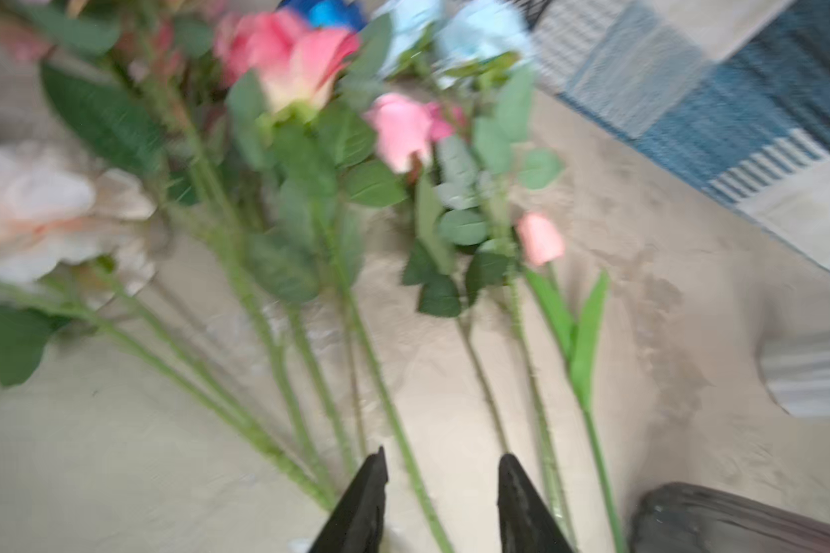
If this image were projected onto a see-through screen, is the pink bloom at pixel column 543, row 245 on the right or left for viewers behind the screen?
left
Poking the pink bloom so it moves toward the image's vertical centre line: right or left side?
right
